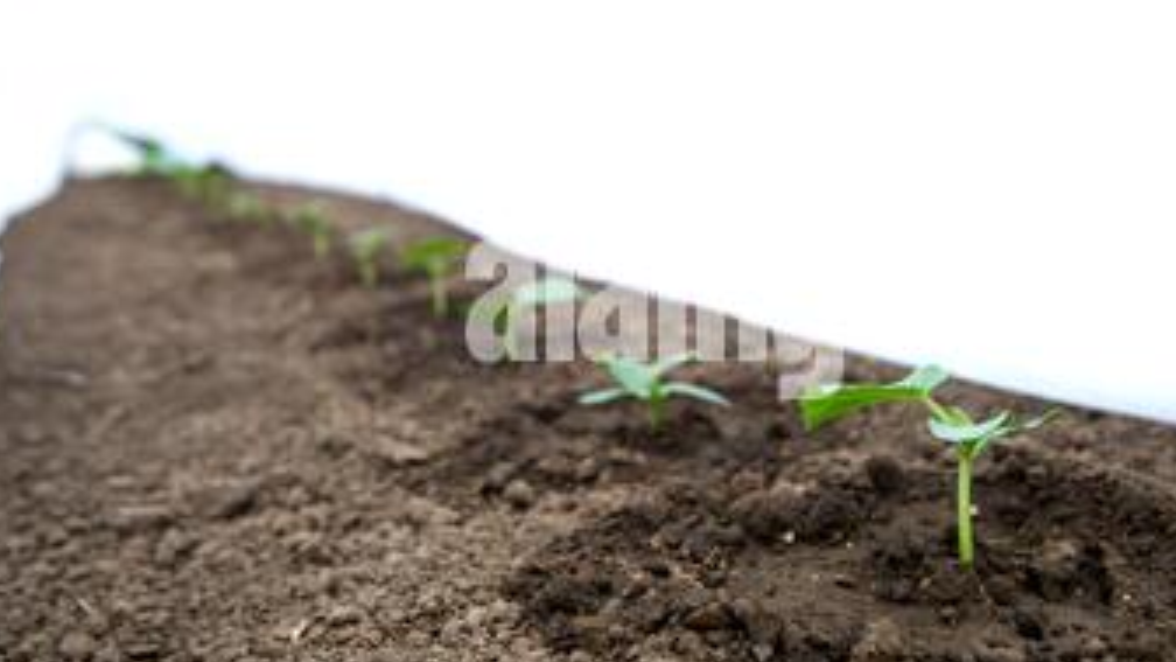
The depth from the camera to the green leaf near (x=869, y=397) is 31.5 cm.
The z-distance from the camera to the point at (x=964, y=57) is 42.8 cm.
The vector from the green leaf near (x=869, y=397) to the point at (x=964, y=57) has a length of 17.3 cm.
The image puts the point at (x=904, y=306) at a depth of 44.9 cm.
